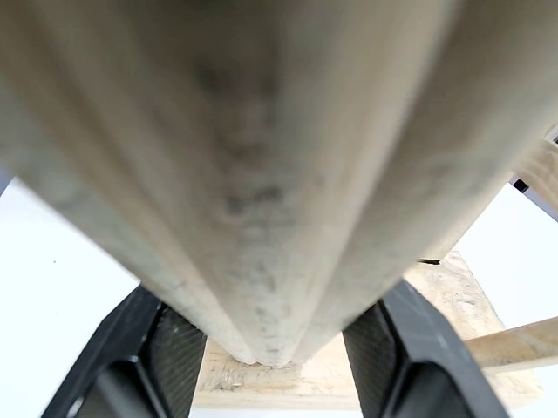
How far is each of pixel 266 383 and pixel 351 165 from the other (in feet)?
0.40

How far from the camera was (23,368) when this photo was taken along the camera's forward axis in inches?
5.84

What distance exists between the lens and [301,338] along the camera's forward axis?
0.257ft

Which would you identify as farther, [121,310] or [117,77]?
[121,310]

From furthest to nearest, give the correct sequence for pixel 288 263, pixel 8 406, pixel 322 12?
pixel 8 406 > pixel 288 263 > pixel 322 12

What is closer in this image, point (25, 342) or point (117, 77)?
point (117, 77)

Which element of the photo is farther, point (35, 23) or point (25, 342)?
point (25, 342)

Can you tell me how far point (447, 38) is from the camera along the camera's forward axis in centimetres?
2.6

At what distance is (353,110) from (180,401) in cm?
7.9

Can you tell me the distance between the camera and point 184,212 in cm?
4.1

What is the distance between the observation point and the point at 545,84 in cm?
2.9

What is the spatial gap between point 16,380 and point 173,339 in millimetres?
155

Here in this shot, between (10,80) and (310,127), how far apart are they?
0.113 ft

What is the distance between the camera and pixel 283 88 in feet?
0.09

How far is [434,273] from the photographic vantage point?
0.681 feet

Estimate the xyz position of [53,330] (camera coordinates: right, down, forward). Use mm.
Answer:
(-141, 66, 166)

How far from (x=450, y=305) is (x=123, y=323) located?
205 mm

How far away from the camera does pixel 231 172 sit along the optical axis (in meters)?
0.04

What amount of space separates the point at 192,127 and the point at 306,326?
0.190 ft

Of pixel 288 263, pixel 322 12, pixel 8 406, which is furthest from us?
pixel 8 406

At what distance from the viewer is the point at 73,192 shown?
3.8cm

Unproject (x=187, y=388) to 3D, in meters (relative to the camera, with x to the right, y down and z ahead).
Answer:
(-0.024, 0.045, 0.073)

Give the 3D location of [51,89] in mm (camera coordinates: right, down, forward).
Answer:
(-26, -16, 30)
